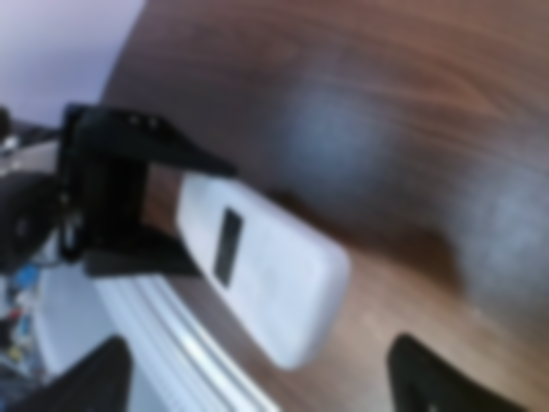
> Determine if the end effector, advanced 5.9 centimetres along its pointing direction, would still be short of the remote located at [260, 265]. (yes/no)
No
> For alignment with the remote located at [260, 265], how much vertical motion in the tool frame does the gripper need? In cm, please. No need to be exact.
Looking through the wrist camera, the vertical separation between the gripper's forward line and the remote located at [260, 265] is 1 centimetre up.
